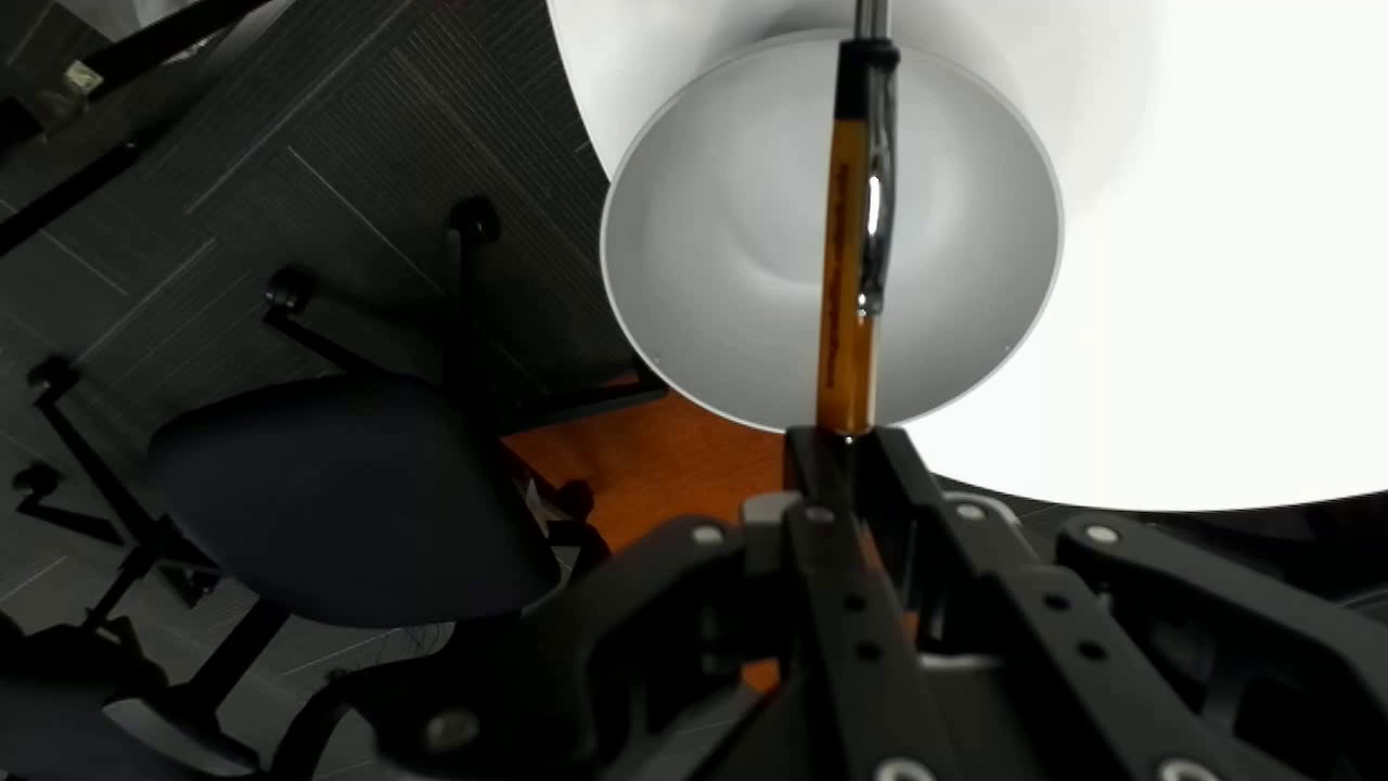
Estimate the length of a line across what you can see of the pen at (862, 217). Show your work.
Physical size ≈ 1.2 cm
Edge pixels: (827, 215), (892, 220)
Size in pixels = √((892 - 827)² + (220 - 215)²) = 65 px
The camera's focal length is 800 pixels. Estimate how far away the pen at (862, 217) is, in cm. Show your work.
Distance from the camera = focal length × physical size / size in pixels = 800 × 1.2 / 65 = 14.8 cm
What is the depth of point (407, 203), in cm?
120.1
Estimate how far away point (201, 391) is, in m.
1.54
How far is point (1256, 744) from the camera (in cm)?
10.1
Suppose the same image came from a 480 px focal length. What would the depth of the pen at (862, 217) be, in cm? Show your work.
Distance from the camera = focal length × physical size / size in pixels = 480 × 1.2 / 65 = 8.9 cm
